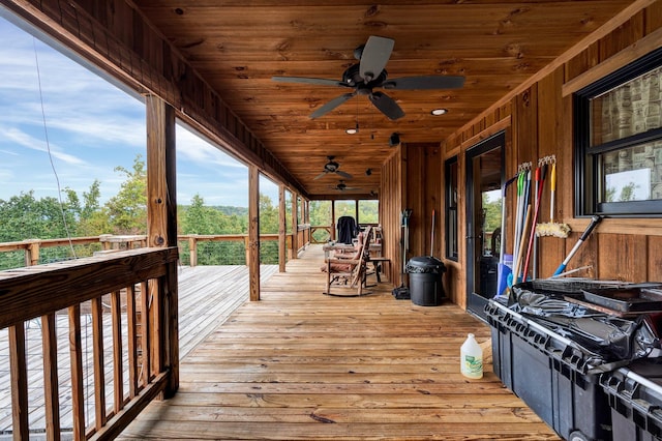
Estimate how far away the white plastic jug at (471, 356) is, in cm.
218.6
